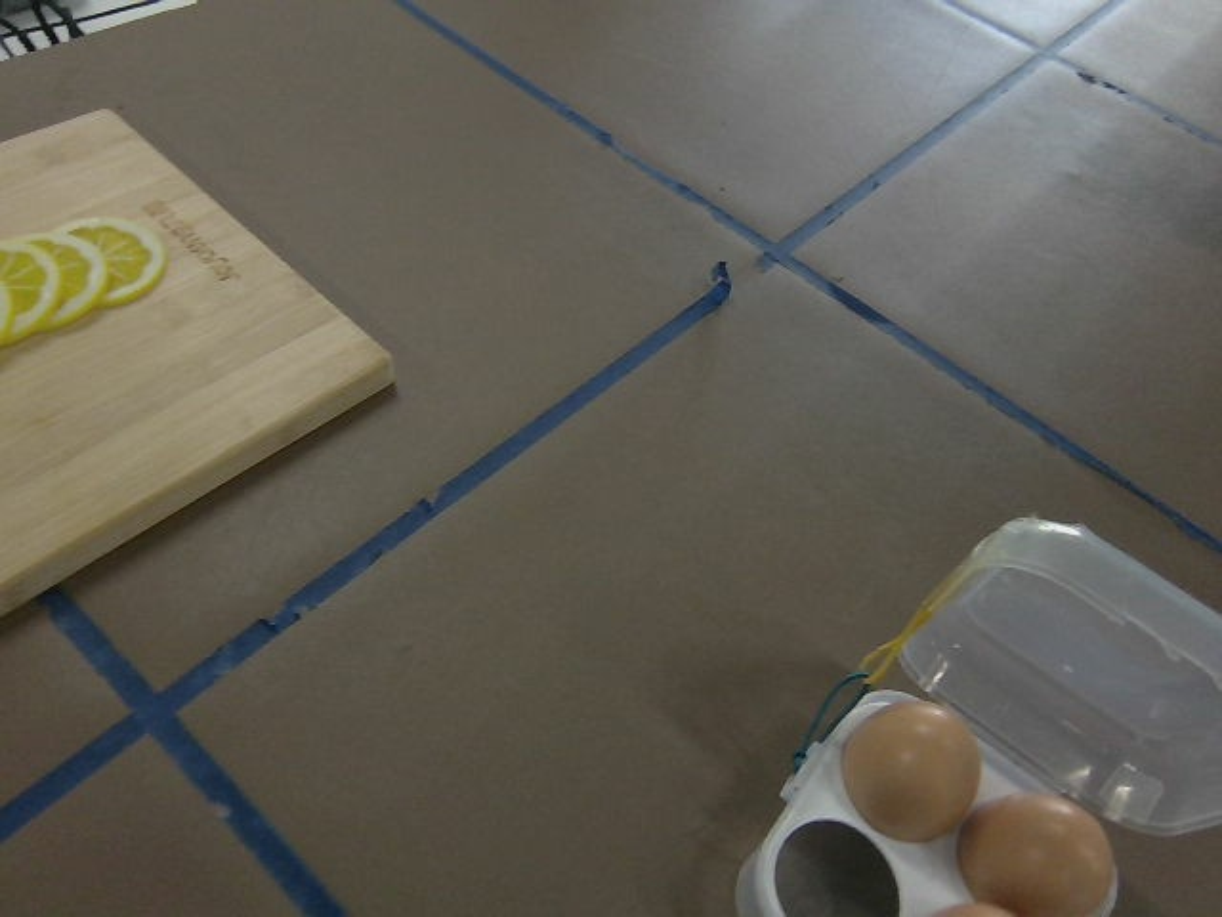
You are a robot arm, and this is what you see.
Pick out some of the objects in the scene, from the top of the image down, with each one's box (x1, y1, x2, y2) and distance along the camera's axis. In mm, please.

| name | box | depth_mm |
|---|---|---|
| wooden cutting board | [0, 111, 393, 615] | 363 |
| yellow lemon slice | [59, 218, 166, 308] | 416 |
| yellow lemon slice | [23, 233, 109, 331] | 401 |
| yellow lemon slice | [0, 241, 61, 344] | 394 |
| plastic egg carton | [737, 692, 1048, 917] | 283 |
| brown egg | [842, 701, 981, 842] | 284 |
| brown egg | [959, 793, 1115, 917] | 274 |

